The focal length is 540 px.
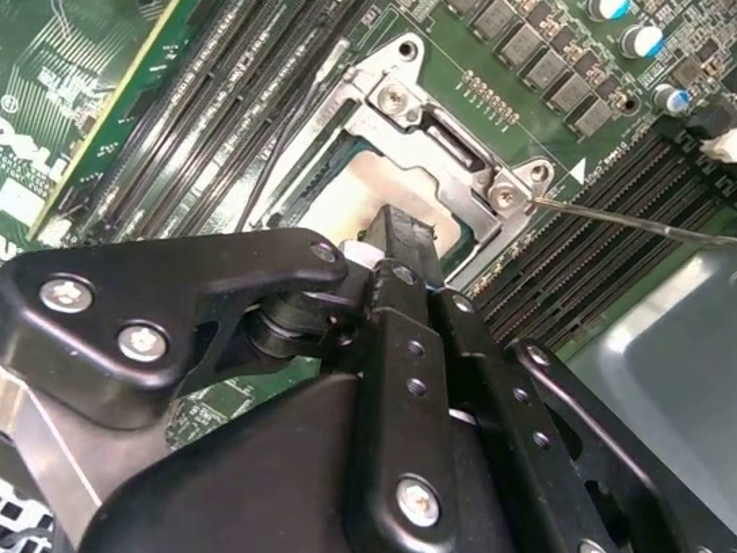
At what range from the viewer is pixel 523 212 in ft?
0.576

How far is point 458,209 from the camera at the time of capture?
0.169 metres

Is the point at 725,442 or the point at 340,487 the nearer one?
the point at 340,487

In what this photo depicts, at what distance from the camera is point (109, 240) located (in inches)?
6.81

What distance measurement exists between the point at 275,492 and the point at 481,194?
131 mm

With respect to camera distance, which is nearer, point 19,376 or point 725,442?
point 19,376

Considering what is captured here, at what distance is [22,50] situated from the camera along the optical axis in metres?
0.154

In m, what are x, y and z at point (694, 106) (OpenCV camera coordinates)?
(0.101, -0.053, 0.164)

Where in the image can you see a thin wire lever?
(648, 221)

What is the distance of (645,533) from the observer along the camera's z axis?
0.089 meters

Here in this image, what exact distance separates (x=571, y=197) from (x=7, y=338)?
162mm

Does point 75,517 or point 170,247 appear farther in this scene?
point 170,247

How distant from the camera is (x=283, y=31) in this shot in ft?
0.494

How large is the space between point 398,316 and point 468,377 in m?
0.017

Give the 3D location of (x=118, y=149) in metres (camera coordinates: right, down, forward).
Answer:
(-0.076, -0.038, 0.160)

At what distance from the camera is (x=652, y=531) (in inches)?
3.45

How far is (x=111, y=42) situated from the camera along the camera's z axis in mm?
153

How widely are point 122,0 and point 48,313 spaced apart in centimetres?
12.2
